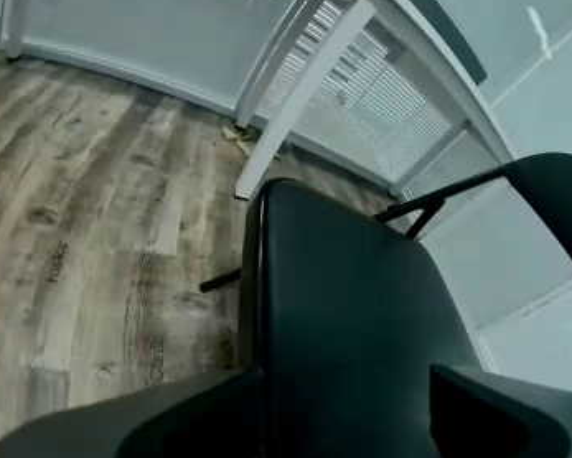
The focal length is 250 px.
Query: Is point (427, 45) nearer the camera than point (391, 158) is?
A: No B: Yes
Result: B
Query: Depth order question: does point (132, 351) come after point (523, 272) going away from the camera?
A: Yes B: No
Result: B
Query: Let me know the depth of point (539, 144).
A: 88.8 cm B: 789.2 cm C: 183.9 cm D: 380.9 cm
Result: A
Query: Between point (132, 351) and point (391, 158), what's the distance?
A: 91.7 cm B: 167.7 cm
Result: B
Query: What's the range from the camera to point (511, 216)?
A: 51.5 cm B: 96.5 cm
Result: B
